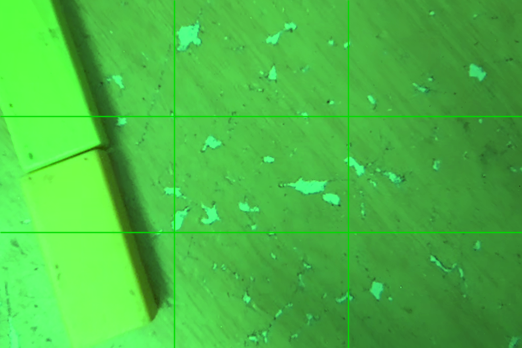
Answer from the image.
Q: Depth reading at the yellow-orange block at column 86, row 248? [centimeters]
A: 15.4
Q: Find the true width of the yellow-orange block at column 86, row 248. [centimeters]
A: 3.1
